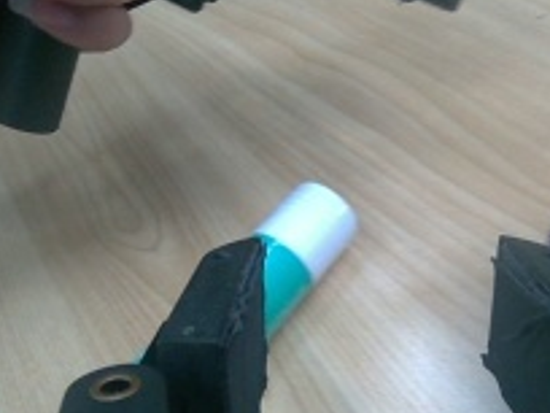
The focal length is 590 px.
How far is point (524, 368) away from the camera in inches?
3.26

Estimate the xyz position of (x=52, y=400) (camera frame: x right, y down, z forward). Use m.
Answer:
(-0.068, 0.060, 0.183)

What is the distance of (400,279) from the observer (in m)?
0.19

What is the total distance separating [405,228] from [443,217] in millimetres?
14

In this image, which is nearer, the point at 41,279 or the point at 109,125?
the point at 41,279

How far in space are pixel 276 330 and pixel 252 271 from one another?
0.10 meters

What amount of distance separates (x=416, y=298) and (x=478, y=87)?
11.2 cm

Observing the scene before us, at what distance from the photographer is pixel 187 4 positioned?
0.16 meters

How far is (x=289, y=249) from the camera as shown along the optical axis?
6.94 inches

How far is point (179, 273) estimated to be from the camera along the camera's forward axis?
0.21 m

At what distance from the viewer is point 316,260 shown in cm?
18.0

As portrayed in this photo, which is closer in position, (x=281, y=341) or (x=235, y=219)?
(x=281, y=341)

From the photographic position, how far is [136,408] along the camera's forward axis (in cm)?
6.4

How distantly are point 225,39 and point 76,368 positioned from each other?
192 mm

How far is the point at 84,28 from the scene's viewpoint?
0.18 m

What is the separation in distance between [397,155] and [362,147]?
0.01 m

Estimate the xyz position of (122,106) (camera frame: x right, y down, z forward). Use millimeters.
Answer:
(-72, -47, 292)

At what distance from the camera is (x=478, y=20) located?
0.929 ft

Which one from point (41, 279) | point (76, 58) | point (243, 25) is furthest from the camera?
point (243, 25)

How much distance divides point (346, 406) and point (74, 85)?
22.8 centimetres

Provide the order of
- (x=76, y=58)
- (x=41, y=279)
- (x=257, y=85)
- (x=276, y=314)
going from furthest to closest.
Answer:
(x=257, y=85), (x=41, y=279), (x=76, y=58), (x=276, y=314)

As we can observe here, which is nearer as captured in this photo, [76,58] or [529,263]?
[529,263]

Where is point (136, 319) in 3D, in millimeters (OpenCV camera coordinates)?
(-46, 38, 199)
